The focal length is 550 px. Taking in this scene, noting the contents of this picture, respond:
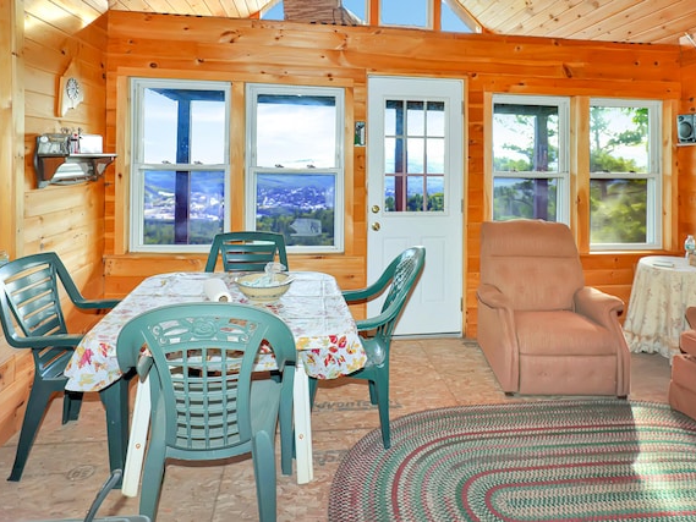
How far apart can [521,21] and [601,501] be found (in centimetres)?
440

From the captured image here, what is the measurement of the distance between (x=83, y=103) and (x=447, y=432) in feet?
9.88

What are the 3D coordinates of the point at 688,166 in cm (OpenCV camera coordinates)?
(283, -78, 449)

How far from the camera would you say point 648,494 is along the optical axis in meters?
2.14

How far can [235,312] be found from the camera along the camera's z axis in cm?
152

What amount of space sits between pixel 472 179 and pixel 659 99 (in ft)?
5.81

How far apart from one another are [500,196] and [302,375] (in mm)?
3029

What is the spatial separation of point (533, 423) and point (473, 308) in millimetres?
1666

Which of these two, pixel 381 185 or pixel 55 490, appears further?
pixel 381 185

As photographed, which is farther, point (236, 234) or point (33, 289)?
point (236, 234)

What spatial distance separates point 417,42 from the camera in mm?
4206

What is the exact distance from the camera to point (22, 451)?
2.23m

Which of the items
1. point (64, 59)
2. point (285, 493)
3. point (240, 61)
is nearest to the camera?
point (285, 493)

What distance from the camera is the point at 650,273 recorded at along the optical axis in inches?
149

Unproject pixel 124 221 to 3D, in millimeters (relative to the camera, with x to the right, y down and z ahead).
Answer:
(-1648, -289, 4052)

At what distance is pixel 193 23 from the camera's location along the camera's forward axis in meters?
4.01

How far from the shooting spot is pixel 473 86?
4.32m

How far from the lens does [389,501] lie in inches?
82.5

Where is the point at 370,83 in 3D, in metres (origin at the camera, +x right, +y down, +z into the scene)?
(0.17, -1.38, 4.24)

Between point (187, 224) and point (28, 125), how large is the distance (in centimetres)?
151

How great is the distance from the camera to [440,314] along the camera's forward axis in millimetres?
4433

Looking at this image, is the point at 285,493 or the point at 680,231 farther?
the point at 680,231

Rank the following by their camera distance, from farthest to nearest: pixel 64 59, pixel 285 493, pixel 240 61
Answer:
pixel 240 61, pixel 64 59, pixel 285 493
